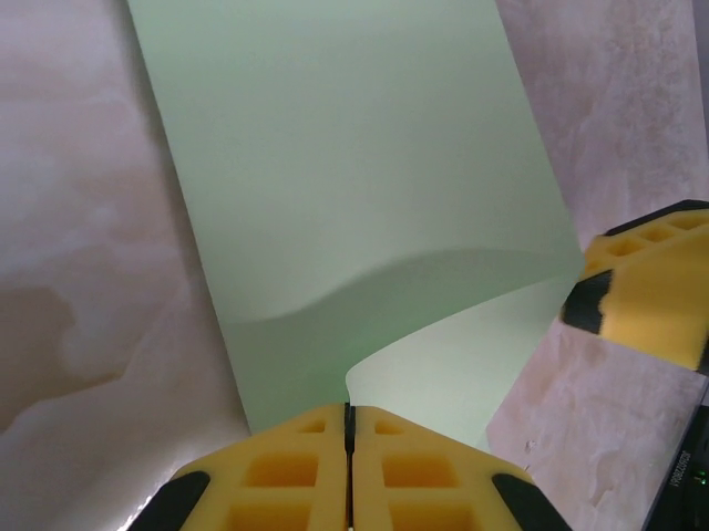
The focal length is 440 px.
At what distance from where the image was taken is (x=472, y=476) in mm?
63

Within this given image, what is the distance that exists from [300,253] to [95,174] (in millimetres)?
50

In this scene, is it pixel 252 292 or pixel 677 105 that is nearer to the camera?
pixel 252 292

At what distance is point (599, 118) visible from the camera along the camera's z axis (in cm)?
26.6

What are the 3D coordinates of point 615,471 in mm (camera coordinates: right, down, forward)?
(169, 128, 272)

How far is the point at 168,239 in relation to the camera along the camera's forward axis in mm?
102

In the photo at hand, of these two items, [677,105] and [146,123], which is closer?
[146,123]

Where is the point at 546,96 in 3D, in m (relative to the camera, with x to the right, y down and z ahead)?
(0.103, -0.089, 0.223)

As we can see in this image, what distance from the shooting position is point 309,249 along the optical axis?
0.116 metres

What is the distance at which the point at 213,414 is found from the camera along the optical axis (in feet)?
0.354

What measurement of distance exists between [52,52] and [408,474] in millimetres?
106

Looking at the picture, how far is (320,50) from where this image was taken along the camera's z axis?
0.122m

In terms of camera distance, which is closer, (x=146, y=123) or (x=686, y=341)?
(x=146, y=123)

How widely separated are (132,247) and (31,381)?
0.107 feet

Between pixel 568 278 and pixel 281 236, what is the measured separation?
98 millimetres

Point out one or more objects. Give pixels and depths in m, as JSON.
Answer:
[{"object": "paper", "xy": [355, 166], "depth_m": 0.124}]

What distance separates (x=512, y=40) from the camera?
201mm

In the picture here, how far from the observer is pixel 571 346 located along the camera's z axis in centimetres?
23.5
